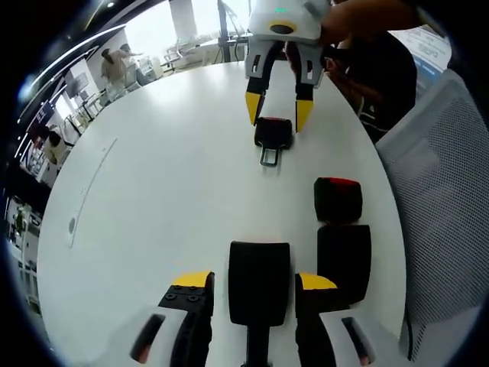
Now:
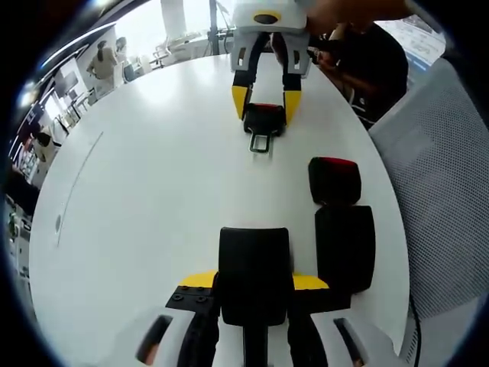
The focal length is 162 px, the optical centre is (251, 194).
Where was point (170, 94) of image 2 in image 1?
[182, 100]
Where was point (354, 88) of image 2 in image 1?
[363, 96]
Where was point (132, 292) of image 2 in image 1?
[142, 292]
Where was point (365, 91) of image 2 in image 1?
[375, 99]
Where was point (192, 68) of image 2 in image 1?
[204, 75]
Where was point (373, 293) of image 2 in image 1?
[370, 303]
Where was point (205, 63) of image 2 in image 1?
[218, 70]
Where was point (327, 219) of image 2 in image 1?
[327, 238]
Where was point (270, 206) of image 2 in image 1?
[275, 219]
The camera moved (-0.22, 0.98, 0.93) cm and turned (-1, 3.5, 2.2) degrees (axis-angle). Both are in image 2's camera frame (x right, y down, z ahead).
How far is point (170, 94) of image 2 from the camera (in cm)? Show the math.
Match in image 1: (182, 100)
Lens distortion: too large to triangulate
Depth ≈ 27.0 cm
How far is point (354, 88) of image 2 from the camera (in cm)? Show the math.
Match in image 1: (363, 96)
Lens distortion: too large to triangulate
Depth ≈ 50.4 cm
